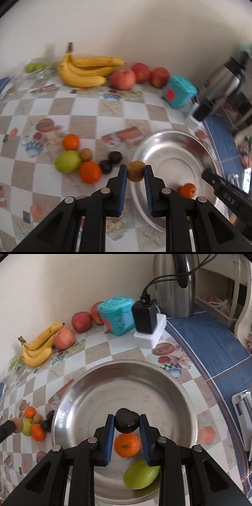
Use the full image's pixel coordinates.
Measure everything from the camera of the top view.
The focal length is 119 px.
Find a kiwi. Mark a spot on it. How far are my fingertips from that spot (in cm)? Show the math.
Where the fingertips would meet: pixel (133, 167), depth: about 13.1 cm
Kiwi: pixel (136, 171), depth: about 12.0 cm
Ahead = object depth - fingertip depth = 12.0 - 13.1 = -1.1 cm
Right of the fingertips: about 0.2 cm
Down from the fingertips: about 0.2 cm
Straight-line distance = sqrt(ahead^2 + right^2 + down^2) = sqrt((-1.1)^2 + 0.2^2 + 0.2^2) = 1.1 cm
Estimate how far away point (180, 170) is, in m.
0.255
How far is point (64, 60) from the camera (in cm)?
26.9
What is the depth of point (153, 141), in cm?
25.0
